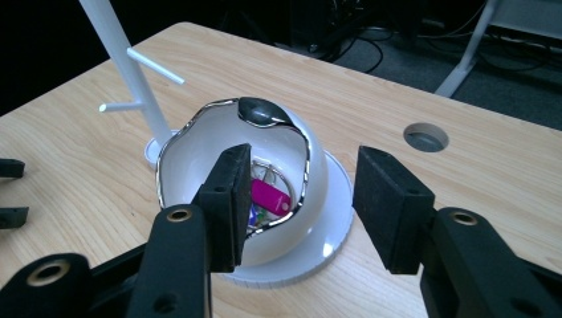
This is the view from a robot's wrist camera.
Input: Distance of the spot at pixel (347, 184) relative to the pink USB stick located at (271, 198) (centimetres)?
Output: 8.2 cm
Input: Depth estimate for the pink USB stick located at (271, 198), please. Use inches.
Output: 10.2 in
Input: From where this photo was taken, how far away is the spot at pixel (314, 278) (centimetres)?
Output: 24.4 cm
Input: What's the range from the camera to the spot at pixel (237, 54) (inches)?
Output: 19.7 in
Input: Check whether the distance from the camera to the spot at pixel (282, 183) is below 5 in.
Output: no
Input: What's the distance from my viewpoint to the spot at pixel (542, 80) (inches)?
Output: 54.9 in
